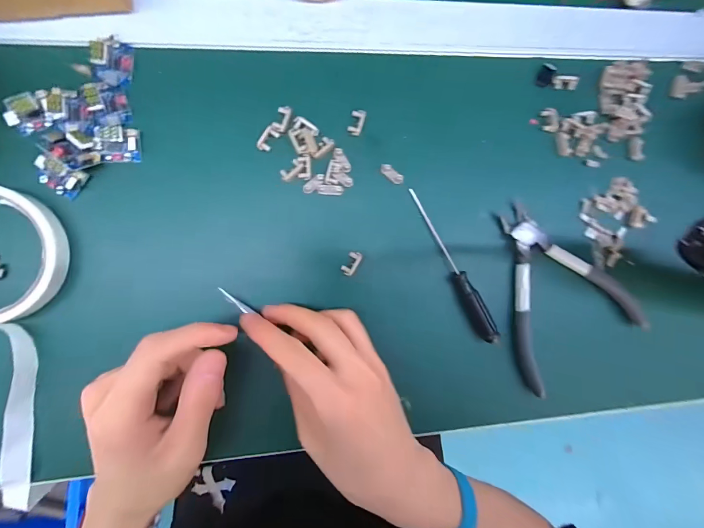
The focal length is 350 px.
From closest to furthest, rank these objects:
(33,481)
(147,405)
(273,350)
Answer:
1. (147,405)
2. (273,350)
3. (33,481)

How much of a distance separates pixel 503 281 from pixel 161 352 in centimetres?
25.4

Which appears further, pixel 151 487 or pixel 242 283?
pixel 242 283

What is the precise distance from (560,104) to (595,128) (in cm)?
3.6

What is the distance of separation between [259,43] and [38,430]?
31.8cm

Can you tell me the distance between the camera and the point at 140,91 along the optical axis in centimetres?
25.1

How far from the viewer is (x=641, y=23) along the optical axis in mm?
308

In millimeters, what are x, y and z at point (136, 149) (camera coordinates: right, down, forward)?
(-153, -81, 246)

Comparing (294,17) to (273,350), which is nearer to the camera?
(273,350)

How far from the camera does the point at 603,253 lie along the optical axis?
0.297 metres

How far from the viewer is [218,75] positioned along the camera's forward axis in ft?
0.901

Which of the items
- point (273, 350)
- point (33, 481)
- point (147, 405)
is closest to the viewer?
point (147, 405)

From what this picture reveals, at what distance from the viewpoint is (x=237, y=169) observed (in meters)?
0.311

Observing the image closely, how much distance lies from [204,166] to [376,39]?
0.174m

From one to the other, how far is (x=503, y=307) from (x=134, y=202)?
0.311m

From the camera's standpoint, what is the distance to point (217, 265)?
12.62 inches

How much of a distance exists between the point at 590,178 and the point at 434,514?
0.288m

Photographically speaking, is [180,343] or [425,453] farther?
[425,453]

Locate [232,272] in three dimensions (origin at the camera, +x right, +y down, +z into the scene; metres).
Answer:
(-0.113, 0.008, 0.327)

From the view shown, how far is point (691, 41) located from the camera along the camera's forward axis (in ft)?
1.007

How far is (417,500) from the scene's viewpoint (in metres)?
0.235

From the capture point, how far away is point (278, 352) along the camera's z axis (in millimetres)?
213

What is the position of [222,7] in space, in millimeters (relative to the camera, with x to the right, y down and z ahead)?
(-95, -189, 256)
